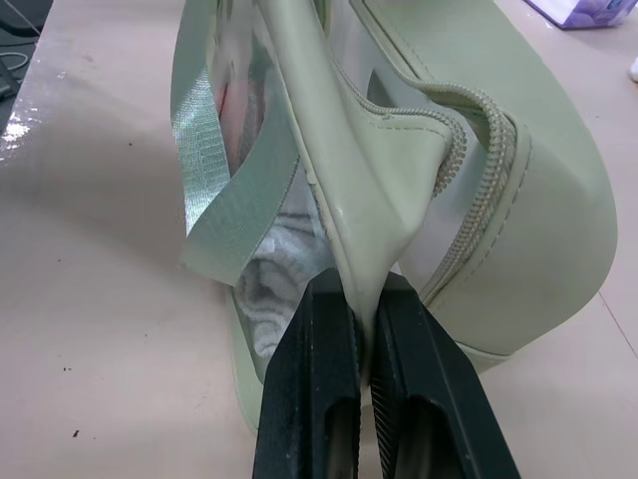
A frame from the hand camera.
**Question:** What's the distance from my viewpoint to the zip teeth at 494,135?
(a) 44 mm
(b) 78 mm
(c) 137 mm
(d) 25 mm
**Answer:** b

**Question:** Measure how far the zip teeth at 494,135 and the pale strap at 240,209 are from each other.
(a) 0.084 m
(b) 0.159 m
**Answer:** a

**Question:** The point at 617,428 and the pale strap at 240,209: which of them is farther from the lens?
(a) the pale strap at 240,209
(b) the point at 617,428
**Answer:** b

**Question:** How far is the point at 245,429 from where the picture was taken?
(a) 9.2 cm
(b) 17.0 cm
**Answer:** b

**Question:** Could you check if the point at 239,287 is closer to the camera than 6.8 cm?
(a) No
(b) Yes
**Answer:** a

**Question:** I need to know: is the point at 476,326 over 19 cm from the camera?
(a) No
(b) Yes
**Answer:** a

